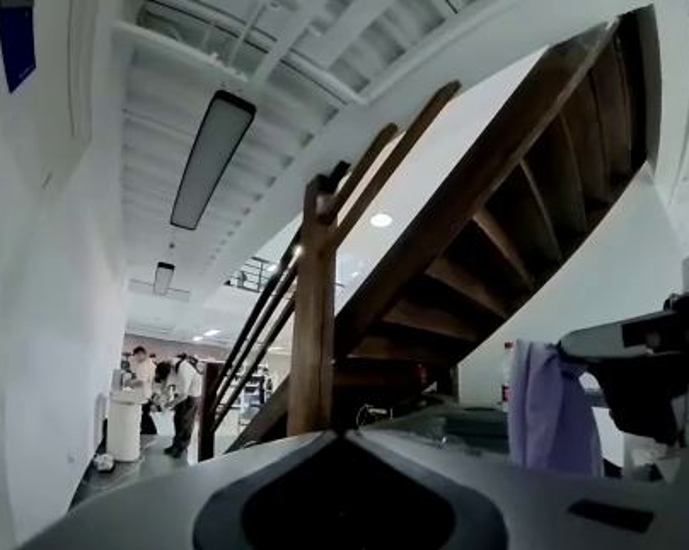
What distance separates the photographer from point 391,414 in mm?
1275

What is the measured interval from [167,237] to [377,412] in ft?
8.934

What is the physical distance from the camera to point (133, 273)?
3.371 meters

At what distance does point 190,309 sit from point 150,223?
112.50 inches

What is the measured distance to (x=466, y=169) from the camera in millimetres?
905

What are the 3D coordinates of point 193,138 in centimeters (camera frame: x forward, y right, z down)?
(143.6, -94.6, -89.8)

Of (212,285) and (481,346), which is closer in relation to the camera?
(481,346)

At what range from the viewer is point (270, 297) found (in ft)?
5.916

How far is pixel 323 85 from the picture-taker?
47.56 inches

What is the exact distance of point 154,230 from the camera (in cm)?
236.3

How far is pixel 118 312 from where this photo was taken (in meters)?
2.987

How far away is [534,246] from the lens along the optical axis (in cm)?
134.1

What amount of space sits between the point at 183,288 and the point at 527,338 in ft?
15.789

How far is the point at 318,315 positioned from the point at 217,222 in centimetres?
172.9

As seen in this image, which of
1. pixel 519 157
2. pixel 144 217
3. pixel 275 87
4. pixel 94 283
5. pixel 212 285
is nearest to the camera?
pixel 519 157

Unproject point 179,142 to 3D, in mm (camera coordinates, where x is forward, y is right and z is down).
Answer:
(1439, -1051, -896)

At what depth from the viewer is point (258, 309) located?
1.812 m

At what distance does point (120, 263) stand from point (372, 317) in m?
3.169

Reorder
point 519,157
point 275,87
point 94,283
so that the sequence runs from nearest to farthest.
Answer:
point 519,157, point 275,87, point 94,283

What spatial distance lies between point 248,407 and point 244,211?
3.752m

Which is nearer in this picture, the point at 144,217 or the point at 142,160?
the point at 142,160

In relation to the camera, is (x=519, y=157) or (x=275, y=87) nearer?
(x=519, y=157)

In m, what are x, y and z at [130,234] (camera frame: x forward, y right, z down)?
(2.379, -2.363, -0.520)
